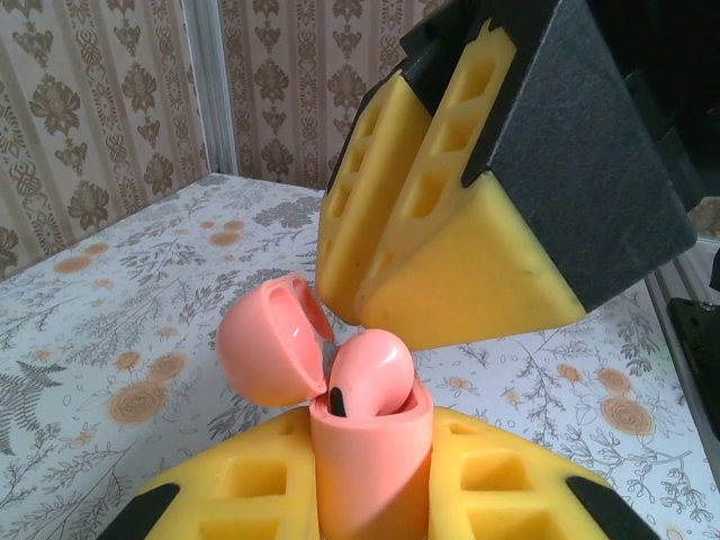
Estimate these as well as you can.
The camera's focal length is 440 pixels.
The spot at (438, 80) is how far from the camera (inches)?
4.6

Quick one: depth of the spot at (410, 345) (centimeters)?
9.1

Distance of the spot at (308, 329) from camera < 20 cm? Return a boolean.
true

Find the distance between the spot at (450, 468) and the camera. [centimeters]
6.5

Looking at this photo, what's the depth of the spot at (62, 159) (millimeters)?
575

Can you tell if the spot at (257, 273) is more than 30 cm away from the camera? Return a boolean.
true

